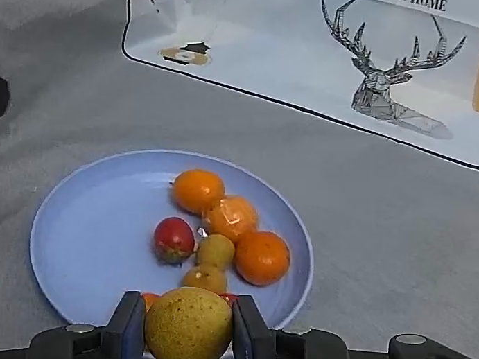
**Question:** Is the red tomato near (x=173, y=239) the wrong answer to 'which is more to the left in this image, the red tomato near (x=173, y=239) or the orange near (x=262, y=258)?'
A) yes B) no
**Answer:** B

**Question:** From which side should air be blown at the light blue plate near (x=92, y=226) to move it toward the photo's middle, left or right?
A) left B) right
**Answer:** A

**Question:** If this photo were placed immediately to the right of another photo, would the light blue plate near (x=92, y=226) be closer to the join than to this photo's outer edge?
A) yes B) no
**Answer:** A

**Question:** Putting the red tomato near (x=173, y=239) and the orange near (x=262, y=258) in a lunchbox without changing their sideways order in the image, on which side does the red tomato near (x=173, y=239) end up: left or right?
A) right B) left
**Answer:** B

